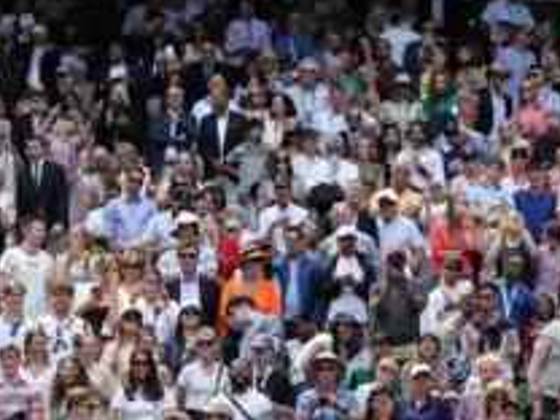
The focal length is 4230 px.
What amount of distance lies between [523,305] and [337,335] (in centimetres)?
158

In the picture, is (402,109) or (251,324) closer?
(251,324)

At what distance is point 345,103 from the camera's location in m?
31.0

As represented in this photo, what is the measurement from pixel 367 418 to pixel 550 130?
8144mm

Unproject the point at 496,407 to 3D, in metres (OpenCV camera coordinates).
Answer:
(1.16, 1.06, 22.59)

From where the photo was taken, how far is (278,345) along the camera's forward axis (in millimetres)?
25180

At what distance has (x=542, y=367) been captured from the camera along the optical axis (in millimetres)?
24955

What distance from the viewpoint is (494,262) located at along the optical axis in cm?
2687

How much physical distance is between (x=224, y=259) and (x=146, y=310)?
4.66 ft

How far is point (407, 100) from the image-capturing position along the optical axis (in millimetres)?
31432

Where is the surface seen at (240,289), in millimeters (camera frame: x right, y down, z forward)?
(-241, 490, 26089)

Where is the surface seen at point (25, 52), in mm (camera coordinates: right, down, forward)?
(-1988, -1231, 33062)

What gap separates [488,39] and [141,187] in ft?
20.1

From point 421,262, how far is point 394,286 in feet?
2.80

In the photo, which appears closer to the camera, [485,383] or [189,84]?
[485,383]

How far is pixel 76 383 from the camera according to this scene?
2344cm

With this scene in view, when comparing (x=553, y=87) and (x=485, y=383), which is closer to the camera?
(x=485, y=383)

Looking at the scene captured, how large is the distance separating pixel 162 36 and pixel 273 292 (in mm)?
7548

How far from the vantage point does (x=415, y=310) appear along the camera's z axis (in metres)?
26.3

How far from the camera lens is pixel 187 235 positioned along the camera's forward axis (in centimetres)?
2675

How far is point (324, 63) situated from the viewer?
31.9 m
